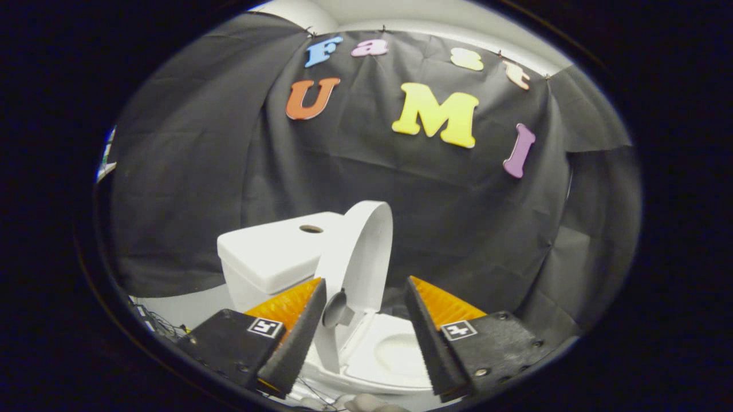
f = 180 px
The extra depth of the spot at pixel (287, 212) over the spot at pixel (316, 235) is 28 inches.
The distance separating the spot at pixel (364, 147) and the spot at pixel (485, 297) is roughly 49 inches.
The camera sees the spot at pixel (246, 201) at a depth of 41 inches.
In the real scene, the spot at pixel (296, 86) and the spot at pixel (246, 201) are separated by 37 inches, point to point.
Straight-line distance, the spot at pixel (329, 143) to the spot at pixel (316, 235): 31 inches.
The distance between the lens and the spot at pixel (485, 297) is 33 inches.
